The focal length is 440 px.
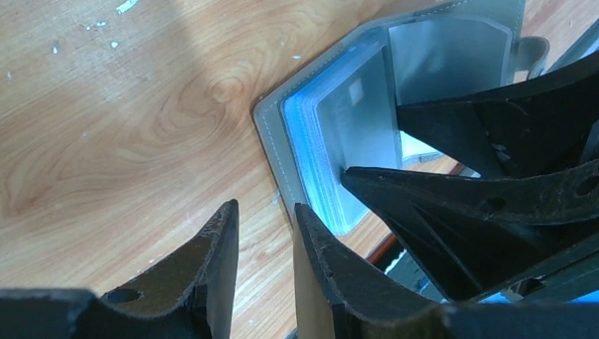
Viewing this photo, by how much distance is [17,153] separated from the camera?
4.96 inches

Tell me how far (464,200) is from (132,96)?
12.7 centimetres

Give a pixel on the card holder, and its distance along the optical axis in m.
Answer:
(358, 117), 0.215 m

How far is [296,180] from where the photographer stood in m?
0.21

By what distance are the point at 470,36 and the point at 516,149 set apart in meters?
0.06

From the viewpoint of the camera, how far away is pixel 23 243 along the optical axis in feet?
0.45

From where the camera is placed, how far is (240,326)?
0.23 m

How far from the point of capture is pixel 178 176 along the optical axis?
0.17 m

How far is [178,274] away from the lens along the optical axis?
8.4 centimetres

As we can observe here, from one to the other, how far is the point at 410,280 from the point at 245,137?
23.5 centimetres

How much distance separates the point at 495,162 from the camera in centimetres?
23.2

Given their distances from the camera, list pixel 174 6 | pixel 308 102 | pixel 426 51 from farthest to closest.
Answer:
pixel 426 51 → pixel 308 102 → pixel 174 6

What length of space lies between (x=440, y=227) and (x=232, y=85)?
4.21 inches

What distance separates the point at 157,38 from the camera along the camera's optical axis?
144 mm

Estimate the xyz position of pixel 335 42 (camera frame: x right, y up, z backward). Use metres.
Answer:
(0.017, 0.060, -0.206)

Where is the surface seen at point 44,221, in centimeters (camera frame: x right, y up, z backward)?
(-8.5, -1.7, -13.9)

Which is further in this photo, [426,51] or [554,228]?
[426,51]
